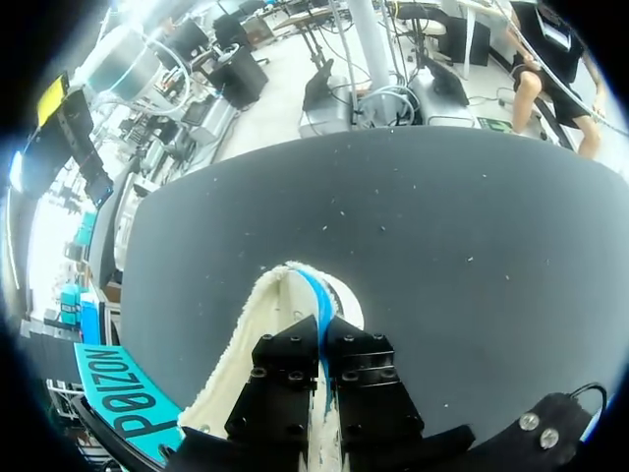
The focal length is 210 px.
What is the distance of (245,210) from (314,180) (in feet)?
0.35

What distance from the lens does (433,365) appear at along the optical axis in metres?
0.12

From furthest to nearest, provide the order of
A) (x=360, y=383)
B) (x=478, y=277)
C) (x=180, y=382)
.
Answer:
(x=180, y=382) → (x=478, y=277) → (x=360, y=383)

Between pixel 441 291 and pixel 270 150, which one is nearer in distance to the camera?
pixel 441 291

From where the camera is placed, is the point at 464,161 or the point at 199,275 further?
the point at 199,275

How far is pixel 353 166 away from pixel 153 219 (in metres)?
0.46

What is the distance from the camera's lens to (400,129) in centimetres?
21.9

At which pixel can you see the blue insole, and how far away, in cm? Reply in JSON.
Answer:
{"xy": [322, 303], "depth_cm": 11.2}

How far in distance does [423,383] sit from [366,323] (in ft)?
0.24

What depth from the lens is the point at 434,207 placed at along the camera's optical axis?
169 millimetres

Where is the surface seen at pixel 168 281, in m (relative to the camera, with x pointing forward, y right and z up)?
(0.298, -0.261, -0.084)

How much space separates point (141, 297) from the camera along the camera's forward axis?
0.33 m

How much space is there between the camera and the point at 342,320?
0.10 meters

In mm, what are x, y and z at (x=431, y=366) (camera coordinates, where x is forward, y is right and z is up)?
(119, 91, -102)

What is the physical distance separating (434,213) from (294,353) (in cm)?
16.4

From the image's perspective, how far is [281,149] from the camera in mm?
293

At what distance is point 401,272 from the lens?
0.16 m

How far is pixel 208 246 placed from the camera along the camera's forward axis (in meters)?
0.28
